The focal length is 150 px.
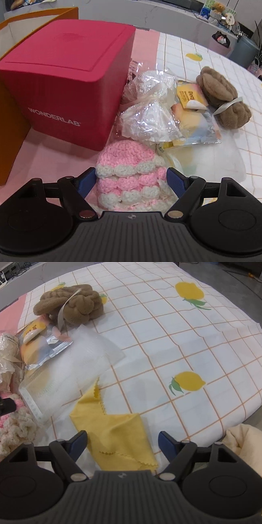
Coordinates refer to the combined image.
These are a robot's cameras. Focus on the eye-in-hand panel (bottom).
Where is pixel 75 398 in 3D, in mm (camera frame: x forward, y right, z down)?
(181, -69, 7)

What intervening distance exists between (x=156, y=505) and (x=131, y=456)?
0.355ft

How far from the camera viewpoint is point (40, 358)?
19.6 centimetres

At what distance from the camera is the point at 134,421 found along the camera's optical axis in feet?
0.504

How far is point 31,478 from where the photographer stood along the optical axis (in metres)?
0.046

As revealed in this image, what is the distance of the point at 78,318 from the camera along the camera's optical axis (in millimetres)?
206

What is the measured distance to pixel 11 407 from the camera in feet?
0.404

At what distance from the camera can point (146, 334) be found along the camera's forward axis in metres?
0.218

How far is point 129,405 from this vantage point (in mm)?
178

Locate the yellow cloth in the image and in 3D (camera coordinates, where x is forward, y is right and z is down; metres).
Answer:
(113,431), at (0.154, -0.018, 0.040)

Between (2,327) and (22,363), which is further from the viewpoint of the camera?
(2,327)

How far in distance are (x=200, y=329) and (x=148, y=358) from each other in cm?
11.3

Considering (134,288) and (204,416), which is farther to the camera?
(134,288)

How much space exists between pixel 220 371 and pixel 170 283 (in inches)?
9.85

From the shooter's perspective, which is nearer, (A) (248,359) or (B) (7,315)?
(A) (248,359)

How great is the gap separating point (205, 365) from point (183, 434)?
10.2 centimetres

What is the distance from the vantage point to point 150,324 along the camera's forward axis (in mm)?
226

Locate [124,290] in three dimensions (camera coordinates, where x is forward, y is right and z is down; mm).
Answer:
(273, -12, -224)
